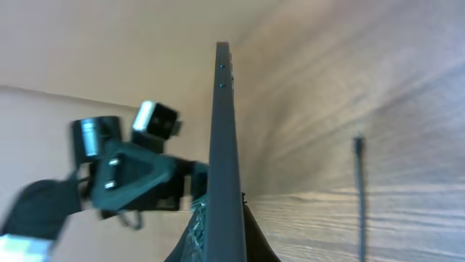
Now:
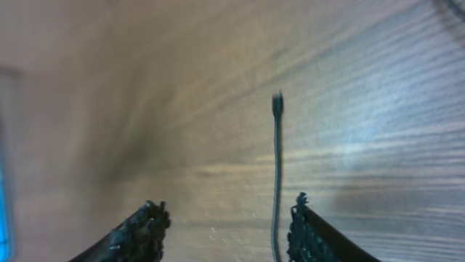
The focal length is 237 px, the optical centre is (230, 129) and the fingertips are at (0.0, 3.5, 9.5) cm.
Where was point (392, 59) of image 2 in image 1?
out of view
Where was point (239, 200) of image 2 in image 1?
[329, 225]
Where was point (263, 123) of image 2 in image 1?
[346, 160]
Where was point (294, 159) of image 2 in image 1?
[376, 193]
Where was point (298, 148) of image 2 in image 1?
[380, 183]
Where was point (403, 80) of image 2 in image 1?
out of view
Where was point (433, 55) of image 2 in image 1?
out of view
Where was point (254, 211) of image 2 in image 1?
[343, 236]
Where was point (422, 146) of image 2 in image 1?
out of view
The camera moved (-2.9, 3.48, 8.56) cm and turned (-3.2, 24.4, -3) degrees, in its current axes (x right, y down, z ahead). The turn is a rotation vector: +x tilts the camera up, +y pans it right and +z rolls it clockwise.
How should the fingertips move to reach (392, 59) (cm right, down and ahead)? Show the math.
Same point in image 1: out of view, so can't triangulate
Depth by eye ≈ 22.2 cm
Right of the camera ≈ 15.4 cm
Down from the camera ≈ -6.7 cm
Offset = (right, down, depth) - fingertips = (15.4, -6.7, 22.2) - (0.0, 3.5, 9.5) = (15.4, -10.2, 12.7) cm
Between the fingers? no
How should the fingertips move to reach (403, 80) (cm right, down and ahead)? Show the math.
Same point in image 1: out of view, so can't triangulate
Depth by eye ≈ 21.6 cm
Right of the camera ≈ 16.0 cm
Down from the camera ≈ -4.6 cm
Offset = (right, down, depth) - fingertips = (16.0, -4.6, 21.6) - (0.0, 3.5, 9.5) = (16.0, -8.1, 12.1) cm
Between the fingers? no
